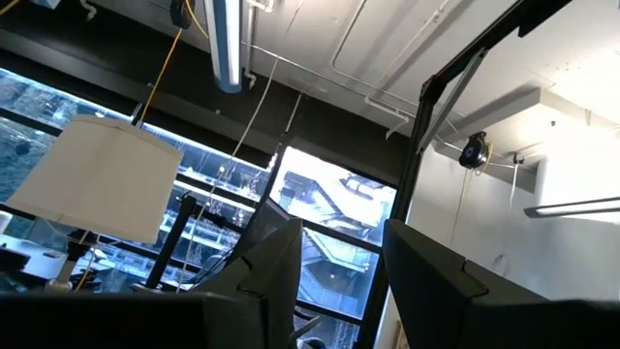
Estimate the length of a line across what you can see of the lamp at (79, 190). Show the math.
Real size ≈ 23.1 cm
Edge pixels: (41, 160), (143, 242)
Apparent size = √((143 − 41)² + (242 − 160)²) = 131 px
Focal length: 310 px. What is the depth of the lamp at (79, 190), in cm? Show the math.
Depth = focal length × real size ÷ apparent size = 310 × 23.1 ÷ 131 = 54.7 cm
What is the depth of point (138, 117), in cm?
340.9
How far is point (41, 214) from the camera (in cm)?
51.0
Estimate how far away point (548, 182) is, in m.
3.32
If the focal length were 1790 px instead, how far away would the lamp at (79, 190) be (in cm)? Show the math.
Depth = focal length × real size ÷ apparent size = 1790 × 23.1 ÷ 131 = 315.6 cm
